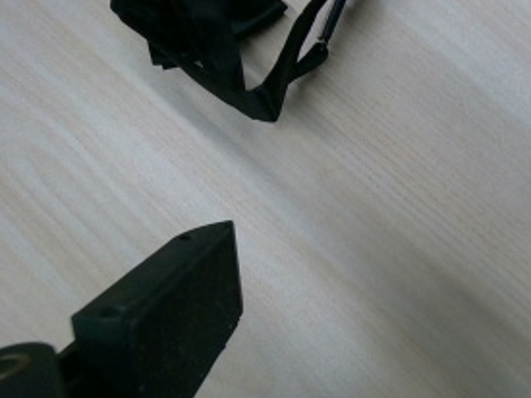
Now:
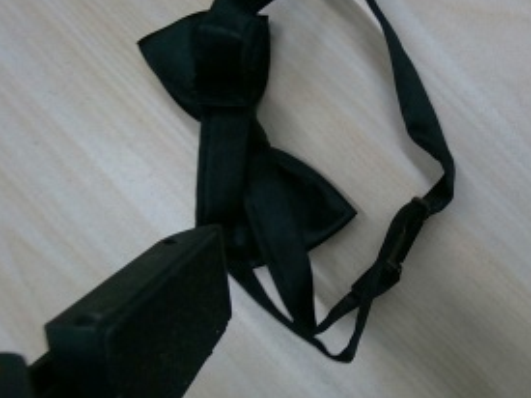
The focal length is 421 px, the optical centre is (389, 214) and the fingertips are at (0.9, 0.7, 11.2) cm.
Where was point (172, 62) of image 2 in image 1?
out of view
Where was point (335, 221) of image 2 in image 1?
[261, 11]
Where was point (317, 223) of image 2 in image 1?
[242, 13]
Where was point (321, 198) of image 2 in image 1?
out of view
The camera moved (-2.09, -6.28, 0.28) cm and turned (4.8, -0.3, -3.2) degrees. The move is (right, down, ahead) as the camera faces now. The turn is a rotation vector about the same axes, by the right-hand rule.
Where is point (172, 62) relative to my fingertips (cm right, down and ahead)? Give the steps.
Match in image 1: out of view, so can't triangulate
Estimated depth ≈ 15.1 cm
Right of the camera = (x - centre x) * depth / focal length = (172 - 389) * 15.1 / 421 = -7.8 cm
Down from the camera = (y - centre y) * depth / focal length = (62 - 214) * 15.1 / 421 = -5.5 cm
Offset = (right, down, depth) - fingertips = (-7.8, -5.5, 15.1) - (0.9, 0.7, 11.2) = (-8.7, -6.2, 3.9) cm
Is that point where the fingertips would close? no
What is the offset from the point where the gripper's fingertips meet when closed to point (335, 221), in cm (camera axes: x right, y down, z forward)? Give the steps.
Match in image 1: (261, 11)
Lens distortion: small
Corrected for the turn = (261, 11) rotated by (-4.8, 0.3, 3.2) degrees = (278, 47)
Shift in y = 47 - 221 = -174 px
Pixels from centre = 47 - 214 = -167 px
Depth = (focal length * move down - pixels from centre * move ahead) / shift = (421 * (-6.28) - (-167) * 0.28) / (-174) = (-2643.88 - (-46.76)) / (-174) = -2597.12 / (-174) = 14.9 cm
Right of the camera = (x - centre x) * depth / focal length = (335 - 389) * 14.9 / 421 = -1.9 cm
Down from the camera = (y - centre y) * depth / focal length = (221 - 214) * 14.9 / 421 = 0.2 cm
Offset = (right, down, depth) - fingertips = (-1.9, 0.2, 14.9) - (0.9, 0.7, 11.2) = (-2.8, -0.5, 3.7) cm
Is that point where the fingertips would close? no
